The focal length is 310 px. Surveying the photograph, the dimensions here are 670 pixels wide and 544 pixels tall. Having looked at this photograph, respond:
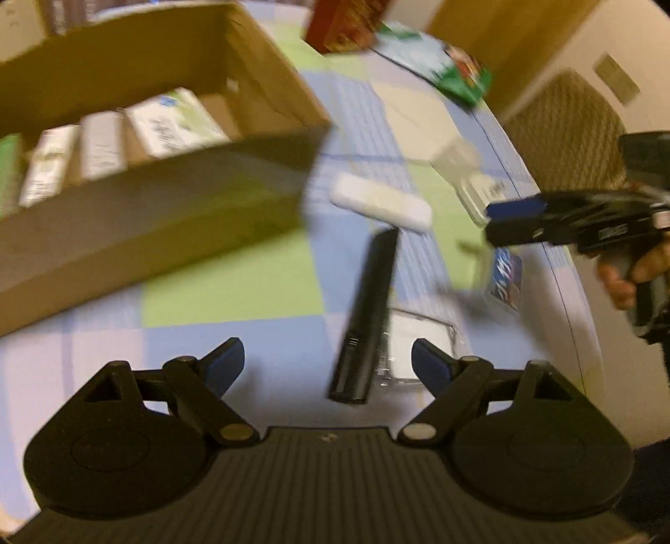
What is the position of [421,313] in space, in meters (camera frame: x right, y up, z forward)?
(0.086, -0.044, 0.282)

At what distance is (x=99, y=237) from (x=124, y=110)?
220mm

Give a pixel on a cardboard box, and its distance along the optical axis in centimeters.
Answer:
[168, 201], 15.1 centimeters

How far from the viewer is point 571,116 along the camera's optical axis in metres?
0.65

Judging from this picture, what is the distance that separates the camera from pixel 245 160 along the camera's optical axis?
15.6cm

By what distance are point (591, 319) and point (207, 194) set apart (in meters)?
0.58

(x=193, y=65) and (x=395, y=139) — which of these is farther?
(x=395, y=139)

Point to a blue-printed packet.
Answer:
[505, 285]

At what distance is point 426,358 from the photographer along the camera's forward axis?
11.9cm

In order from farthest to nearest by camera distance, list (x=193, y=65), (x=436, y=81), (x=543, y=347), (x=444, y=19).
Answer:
1. (x=444, y=19)
2. (x=436, y=81)
3. (x=543, y=347)
4. (x=193, y=65)

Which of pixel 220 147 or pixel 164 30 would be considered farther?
pixel 164 30

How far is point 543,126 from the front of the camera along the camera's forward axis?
746 mm

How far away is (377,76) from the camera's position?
0.44 meters

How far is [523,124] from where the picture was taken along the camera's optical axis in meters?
0.81

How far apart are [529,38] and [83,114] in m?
1.10

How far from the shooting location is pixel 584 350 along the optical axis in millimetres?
349

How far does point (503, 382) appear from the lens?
79 mm

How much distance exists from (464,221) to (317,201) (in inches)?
7.35

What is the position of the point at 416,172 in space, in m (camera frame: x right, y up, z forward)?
(0.108, 0.117, 0.365)
